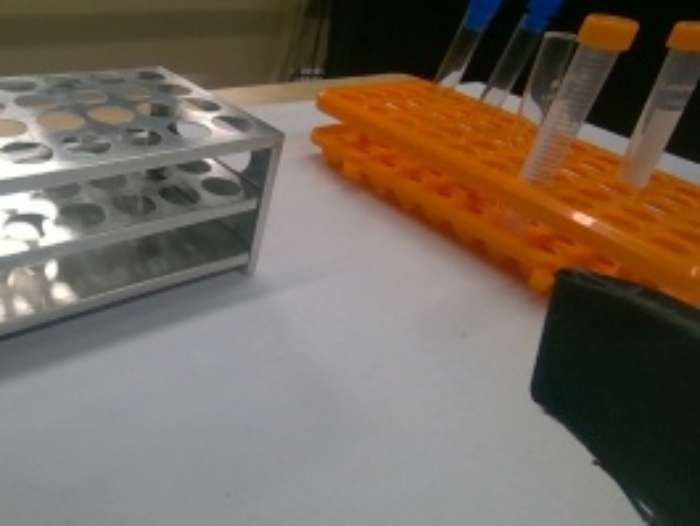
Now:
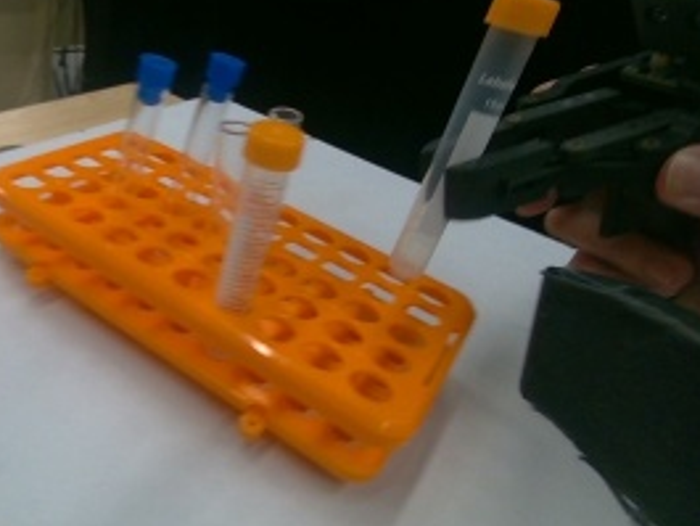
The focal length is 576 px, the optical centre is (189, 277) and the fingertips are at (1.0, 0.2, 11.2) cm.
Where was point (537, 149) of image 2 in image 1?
out of view
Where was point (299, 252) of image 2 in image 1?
[588, 168]
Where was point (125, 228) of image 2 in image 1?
[437, 132]
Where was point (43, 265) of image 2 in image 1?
[357, 161]
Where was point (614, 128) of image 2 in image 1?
out of view
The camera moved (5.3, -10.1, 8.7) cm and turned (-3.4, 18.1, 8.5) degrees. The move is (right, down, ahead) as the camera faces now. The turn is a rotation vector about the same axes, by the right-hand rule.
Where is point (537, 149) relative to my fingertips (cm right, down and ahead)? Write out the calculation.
Same point in image 1: out of view, so can't triangulate
Depth by eye ≈ 21.3 cm
Right of the camera = (x − centre x) × depth ÷ focal length = (537 − 189) × 21.3 ÷ 576 = 12.9 cm
Down from the camera = (y − centre y) × depth ÷ focal length = (149 − 277) × 21.3 ÷ 576 = -4.7 cm
Offset = (right, down, depth) − fingertips = (12.9, -4.7, 21.3) − (1.0, 0.2, 11.2) = (11.9, -4.9, 10.1) cm
If I closed now, would that point be between the fingertips? no
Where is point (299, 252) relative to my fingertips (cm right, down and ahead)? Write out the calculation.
Same point in image 1: (588, 168)
Lens distortion: small
Corrected for the turn = (588, 168) rotated by (3.4, -18.1, -8.5) degrees = (346, 112)
Shift in y = 112 − 252 = -140 px
Pixels from centre = 112 − 277 = -165 px
Depth = (focal length × move down − pixels from centre × move ahead) ÷ shift = (576 × (-10.1) − (-165) × 8.7) ÷ (-140) = (-5817.6 − (-1435.5)) ÷ (-140) = -4382.1 ÷ (-140) = 31.3 cm
Right of the camera = (x − centre x) × depth ÷ focal length = (299 − 189) × 31.3 ÷ 576 = 6.0 cm
Down from the camera = (y − centre y) × depth ÷ focal length = (252 − 277) × 31.3 ÷ 576 = -1.4 cm
Offset = (right, down, depth) − fingertips = (6.0, -1.4, 31.3) − (1.0, 0.2, 11.2) = (5.0, -1.6, 20.1) cm
If I closed now, would that point be between the fingertips? no
